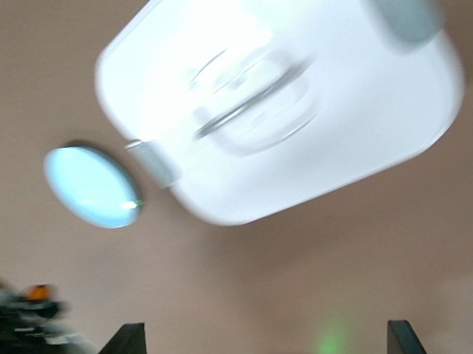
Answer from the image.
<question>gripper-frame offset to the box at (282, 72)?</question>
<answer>right 0.1 inches / up 5.2 inches / forward 8.4 inches</answer>
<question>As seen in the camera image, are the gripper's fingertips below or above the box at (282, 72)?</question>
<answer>below</answer>
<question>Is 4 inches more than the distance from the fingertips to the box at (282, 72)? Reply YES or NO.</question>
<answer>NO</answer>
